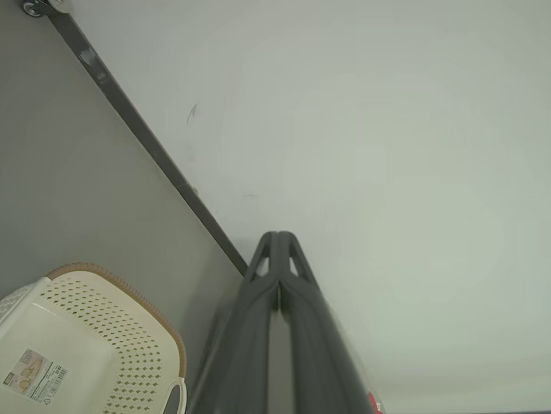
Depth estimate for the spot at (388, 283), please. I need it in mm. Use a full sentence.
By my estimate, the spot at (388, 283) is 1000 mm from the camera.
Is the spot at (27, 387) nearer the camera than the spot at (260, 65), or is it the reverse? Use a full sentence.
Between the spot at (27, 387) and the spot at (260, 65), the one more in the foreground is the spot at (27, 387).
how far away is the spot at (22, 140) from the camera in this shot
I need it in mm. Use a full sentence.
By my estimate, the spot at (22, 140) is 524 mm from the camera.
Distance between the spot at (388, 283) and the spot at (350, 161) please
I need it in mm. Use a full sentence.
The Euclidean distance from the spot at (388, 283) to the spot at (350, 161) measures 517 mm.
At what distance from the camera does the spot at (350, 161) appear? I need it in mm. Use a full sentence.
From where the picture was taken, the spot at (350, 161) is about 756 mm away.
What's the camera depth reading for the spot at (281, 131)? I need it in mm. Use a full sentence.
The picture puts the spot at (281, 131) at a depth of 740 mm.
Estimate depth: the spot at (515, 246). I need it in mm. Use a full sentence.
The spot at (515, 246) sits 817 mm from the camera.
